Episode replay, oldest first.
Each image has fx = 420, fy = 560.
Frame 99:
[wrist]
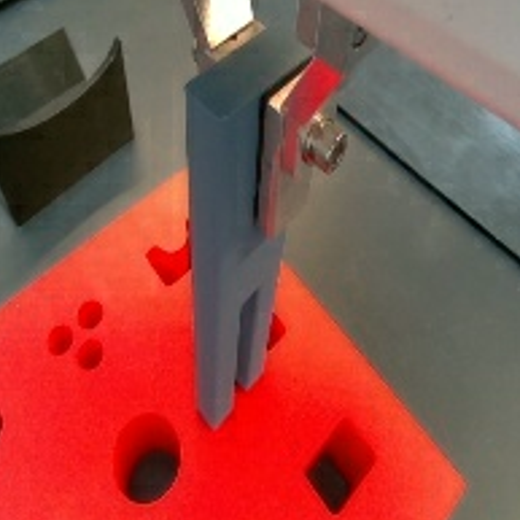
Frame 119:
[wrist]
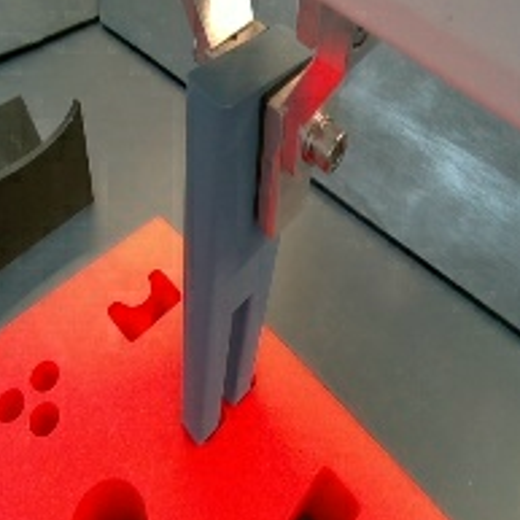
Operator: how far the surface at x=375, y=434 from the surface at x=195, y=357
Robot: 17.7 cm
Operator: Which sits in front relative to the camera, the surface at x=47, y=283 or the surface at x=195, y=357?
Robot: the surface at x=195, y=357
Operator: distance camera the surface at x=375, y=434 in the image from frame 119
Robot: 28.8 cm
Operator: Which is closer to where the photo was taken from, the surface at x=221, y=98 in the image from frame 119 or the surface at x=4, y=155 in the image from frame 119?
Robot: the surface at x=221, y=98 in the image from frame 119
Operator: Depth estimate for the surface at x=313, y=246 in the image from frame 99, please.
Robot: 34.8 cm
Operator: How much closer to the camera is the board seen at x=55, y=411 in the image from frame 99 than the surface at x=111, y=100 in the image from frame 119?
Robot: 24.5 cm
